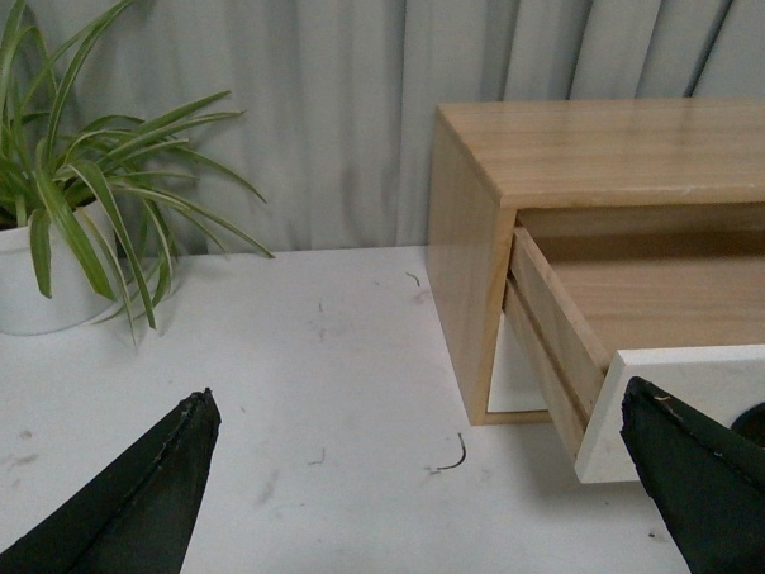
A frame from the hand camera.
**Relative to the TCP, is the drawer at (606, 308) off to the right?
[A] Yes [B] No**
[A] Yes

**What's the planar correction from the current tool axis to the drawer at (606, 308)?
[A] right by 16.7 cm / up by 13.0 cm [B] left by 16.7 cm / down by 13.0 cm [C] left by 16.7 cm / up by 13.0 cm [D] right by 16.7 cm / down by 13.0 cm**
[D] right by 16.7 cm / down by 13.0 cm

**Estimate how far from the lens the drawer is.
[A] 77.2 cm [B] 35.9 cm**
[B] 35.9 cm

